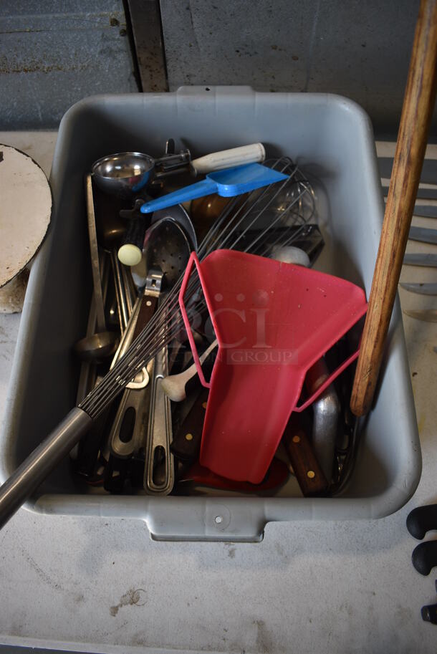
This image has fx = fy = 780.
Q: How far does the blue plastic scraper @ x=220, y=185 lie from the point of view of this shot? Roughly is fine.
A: 82cm
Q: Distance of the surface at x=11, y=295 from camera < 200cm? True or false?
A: True
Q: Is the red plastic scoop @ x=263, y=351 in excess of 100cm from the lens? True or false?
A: False
